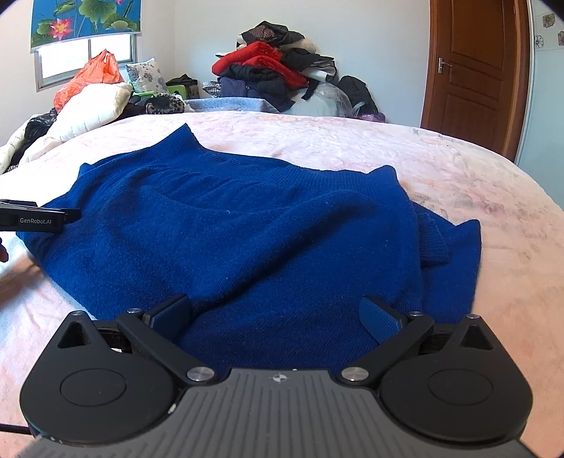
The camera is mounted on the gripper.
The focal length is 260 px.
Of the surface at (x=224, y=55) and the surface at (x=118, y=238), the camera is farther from the surface at (x=224, y=55).
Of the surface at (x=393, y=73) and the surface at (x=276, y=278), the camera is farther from the surface at (x=393, y=73).
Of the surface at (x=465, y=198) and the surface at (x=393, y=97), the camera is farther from the surface at (x=393, y=97).
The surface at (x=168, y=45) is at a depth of 2.16 m.
